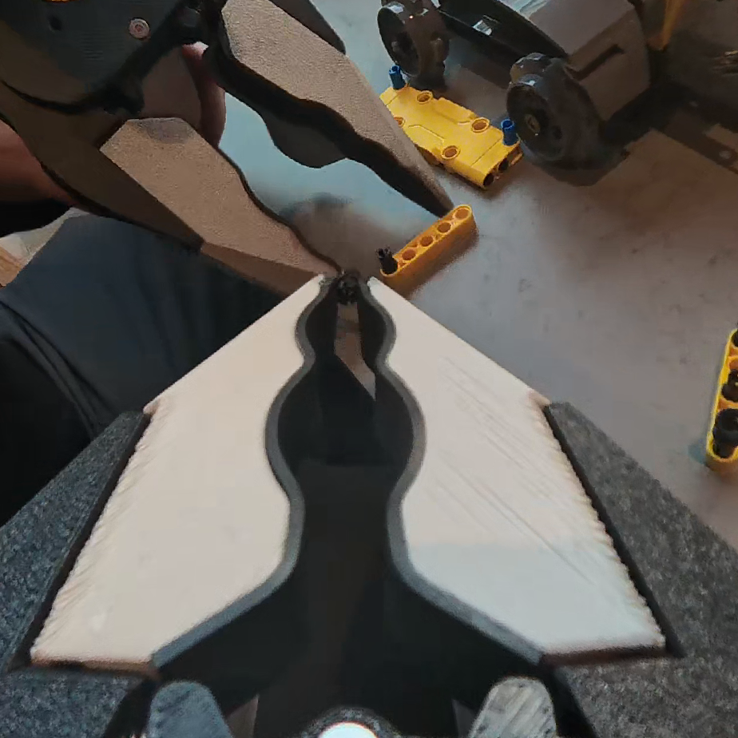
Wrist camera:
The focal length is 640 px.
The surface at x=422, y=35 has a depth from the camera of 9.8in.
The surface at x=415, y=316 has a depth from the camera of 4.7in.
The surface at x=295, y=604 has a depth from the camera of 2.8in.
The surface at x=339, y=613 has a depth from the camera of 7.4in.
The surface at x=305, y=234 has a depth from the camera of 10.2in.
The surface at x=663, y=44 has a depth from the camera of 7.9in.
